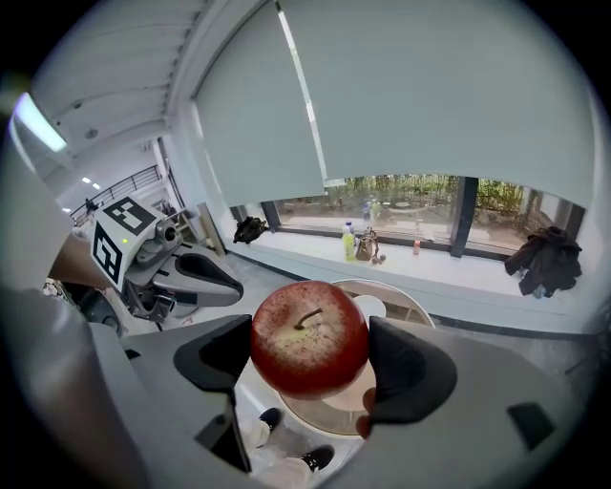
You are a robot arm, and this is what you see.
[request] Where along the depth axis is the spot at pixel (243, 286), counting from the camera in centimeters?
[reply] 170.1 cm
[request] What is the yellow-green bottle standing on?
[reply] The white window ledge
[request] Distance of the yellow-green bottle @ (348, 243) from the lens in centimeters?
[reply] 91.0 cm
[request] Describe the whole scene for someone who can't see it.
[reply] A gripper with black pads holds a red apple in a bright room, above what looks like a round table. Behind it, large pale blinds are partly lowered over windows with greenery outside, and some bottles and dark cloth sit along the white ledge. To the left is another grey device with black-and-white square markers on it.
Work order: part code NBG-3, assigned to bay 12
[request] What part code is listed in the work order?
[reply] NBG-3
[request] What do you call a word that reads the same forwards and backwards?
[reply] It is called a palindrome.
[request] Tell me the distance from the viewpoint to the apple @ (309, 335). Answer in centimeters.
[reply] 6.3 cm
